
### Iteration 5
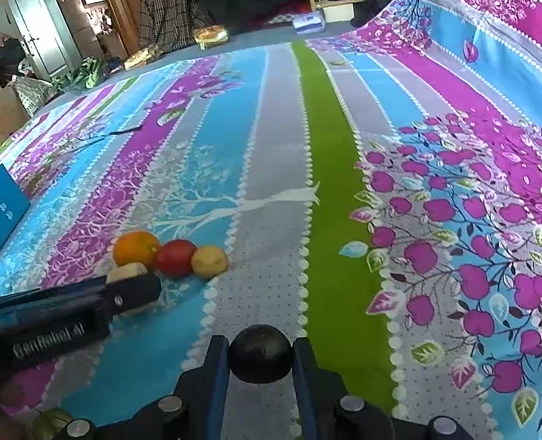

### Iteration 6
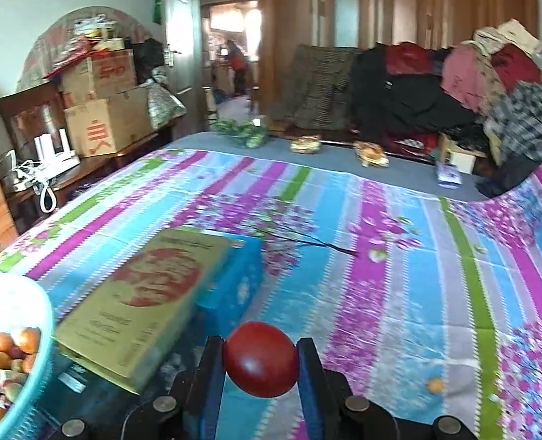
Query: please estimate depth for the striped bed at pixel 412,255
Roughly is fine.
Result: about 600 millimeters
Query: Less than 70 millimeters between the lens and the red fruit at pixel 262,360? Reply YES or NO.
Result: NO
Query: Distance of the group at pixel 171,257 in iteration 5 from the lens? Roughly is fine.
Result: about 196 millimeters
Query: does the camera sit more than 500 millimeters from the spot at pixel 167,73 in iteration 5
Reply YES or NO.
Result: YES
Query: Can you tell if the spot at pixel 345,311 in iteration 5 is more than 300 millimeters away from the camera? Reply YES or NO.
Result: NO
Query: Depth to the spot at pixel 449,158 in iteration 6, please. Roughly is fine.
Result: about 1248 millimeters
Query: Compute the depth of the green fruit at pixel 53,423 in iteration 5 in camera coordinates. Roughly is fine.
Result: about 112 millimeters
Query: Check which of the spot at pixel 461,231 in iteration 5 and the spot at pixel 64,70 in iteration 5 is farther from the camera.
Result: the spot at pixel 64,70 in iteration 5
